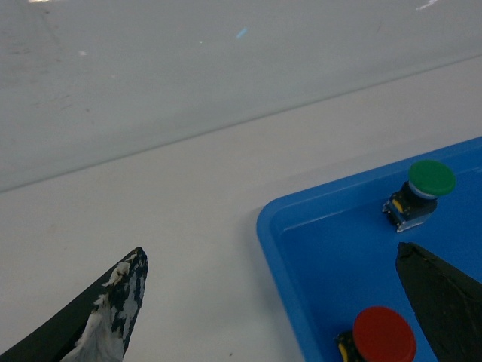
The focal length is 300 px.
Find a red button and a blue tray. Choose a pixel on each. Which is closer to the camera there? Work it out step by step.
Red button: at (384, 337), depth ≈ 19.4 cm
Blue tray: at (328, 240), depth ≈ 31.2 cm
Compare the depths: 19.4 < 31.2
Closer to the camera: red button
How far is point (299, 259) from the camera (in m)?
0.303
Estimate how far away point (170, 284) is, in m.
0.299
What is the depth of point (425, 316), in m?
0.090
